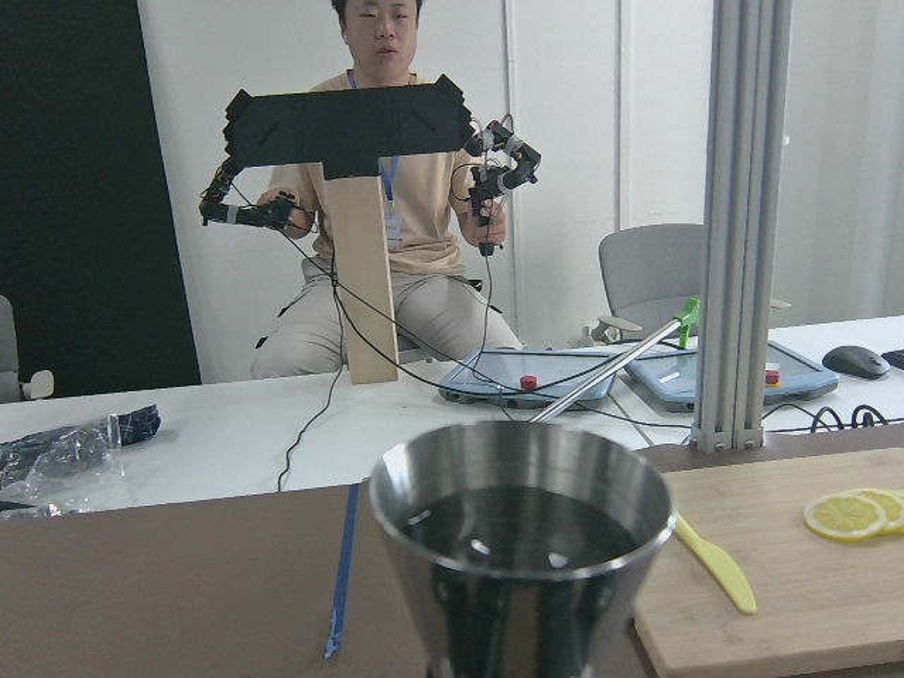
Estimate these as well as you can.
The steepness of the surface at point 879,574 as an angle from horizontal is 2°.
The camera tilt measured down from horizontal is 14°.
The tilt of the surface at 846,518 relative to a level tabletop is 11°.
